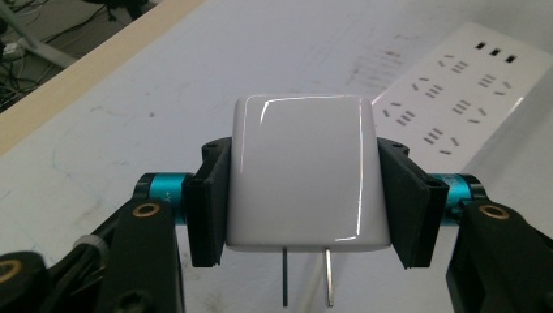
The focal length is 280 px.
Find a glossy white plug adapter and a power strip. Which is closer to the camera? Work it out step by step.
Glossy white plug adapter: at (304, 172), depth ≈ 8.4 cm
Power strip: at (457, 103), depth ≈ 23.6 cm
Comparison: 8.4 < 23.6
Closer: glossy white plug adapter
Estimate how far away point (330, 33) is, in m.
0.341
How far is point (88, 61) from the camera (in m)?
0.364
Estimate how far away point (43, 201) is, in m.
0.248
